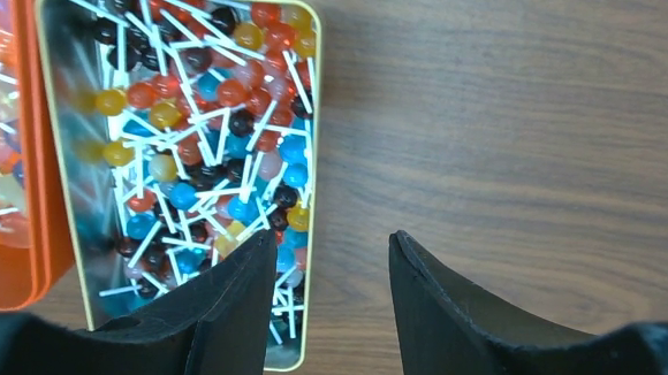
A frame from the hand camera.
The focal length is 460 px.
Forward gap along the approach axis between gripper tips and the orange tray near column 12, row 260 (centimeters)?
4.9 centimeters

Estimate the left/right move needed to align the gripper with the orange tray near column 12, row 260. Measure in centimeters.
left: 18.4 centimeters

